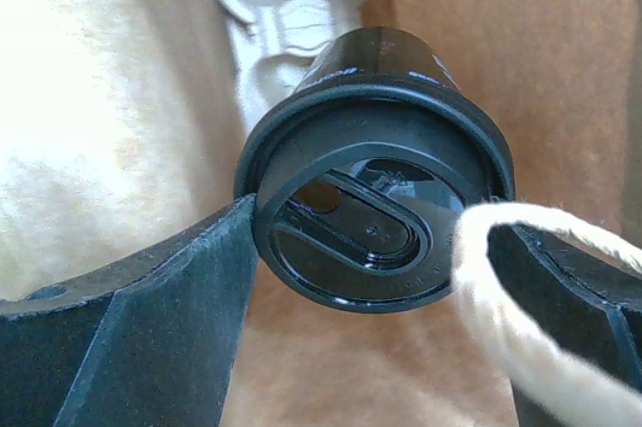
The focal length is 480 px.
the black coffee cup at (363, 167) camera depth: 0.132 m
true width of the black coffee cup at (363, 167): 0.081 m
